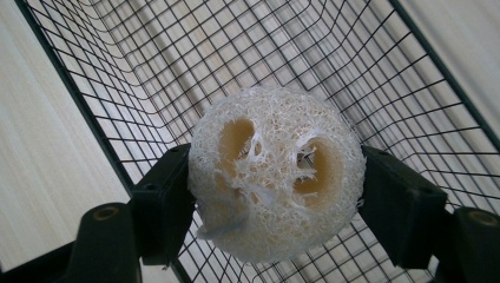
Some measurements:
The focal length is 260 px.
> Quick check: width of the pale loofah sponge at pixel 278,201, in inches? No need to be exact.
About 2 inches across.
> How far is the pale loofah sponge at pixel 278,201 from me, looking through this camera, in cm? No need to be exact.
8 centimetres, roughly.
